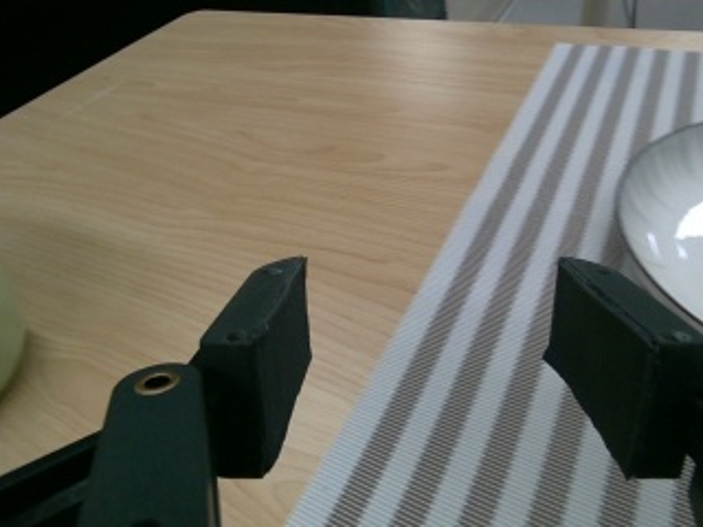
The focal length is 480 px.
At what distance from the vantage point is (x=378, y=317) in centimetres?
24.6

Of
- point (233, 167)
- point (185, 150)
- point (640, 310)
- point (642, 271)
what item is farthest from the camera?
point (185, 150)

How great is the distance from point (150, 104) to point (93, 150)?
0.257 feet

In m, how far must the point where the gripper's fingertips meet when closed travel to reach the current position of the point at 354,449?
0.116

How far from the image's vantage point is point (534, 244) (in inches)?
10.15

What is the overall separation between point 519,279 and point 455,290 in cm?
3.4

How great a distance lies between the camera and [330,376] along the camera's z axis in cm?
22.7

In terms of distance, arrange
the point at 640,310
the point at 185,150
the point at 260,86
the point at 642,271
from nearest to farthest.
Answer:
1. the point at 640,310
2. the point at 642,271
3. the point at 185,150
4. the point at 260,86

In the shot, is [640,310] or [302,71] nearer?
[640,310]

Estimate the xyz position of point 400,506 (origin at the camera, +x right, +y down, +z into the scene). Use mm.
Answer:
(19, 93, 182)

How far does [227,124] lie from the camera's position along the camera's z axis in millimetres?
422

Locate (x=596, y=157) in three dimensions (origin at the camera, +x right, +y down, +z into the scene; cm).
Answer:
(16.1, -7.0, 29.9)

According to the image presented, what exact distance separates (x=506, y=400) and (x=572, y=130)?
0.215 metres

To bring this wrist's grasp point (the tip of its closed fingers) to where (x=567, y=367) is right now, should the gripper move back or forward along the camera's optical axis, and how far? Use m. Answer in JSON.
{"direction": "back", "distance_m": 0.022}

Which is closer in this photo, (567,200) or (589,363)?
(589,363)

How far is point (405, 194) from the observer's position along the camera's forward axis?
1.017 ft

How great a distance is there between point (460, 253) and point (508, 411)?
0.096 metres

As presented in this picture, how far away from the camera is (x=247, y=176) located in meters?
0.359

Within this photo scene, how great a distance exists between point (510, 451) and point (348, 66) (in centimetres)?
38.5

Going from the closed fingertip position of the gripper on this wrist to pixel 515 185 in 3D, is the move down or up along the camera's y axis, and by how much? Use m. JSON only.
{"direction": "up", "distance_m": 0.056}

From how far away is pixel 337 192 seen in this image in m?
0.326

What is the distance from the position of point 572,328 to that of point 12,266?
0.365m

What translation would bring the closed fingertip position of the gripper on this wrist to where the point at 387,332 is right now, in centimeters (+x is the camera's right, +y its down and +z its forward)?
(0.0, 2.8, 12.7)

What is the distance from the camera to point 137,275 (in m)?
0.306

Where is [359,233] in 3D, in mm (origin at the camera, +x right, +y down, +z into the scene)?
(5, -18, 293)

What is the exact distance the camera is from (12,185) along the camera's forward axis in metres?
0.413

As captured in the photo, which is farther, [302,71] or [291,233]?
[302,71]
